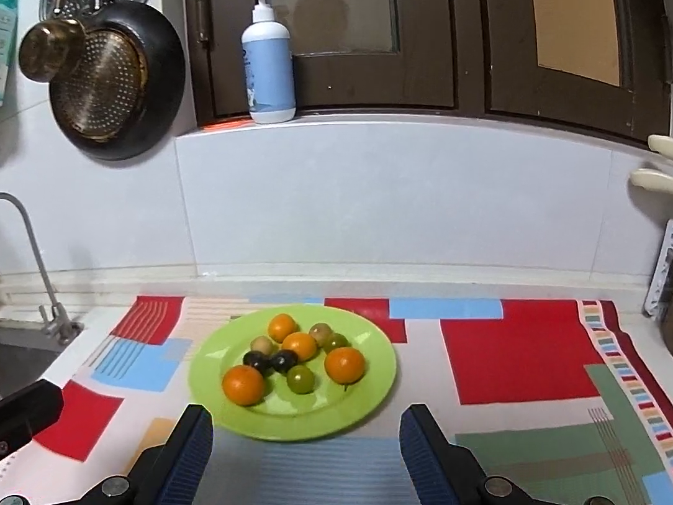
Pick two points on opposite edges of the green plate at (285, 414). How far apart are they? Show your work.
Real size ≈ 21.1 cm
Opposite edges: (190, 386), (395, 360)
Size in pixels = √((395 - 190)² + (386 - 360)²) = 207 px
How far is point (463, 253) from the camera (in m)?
0.468
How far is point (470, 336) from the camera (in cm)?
43.2
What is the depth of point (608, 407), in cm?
30.4
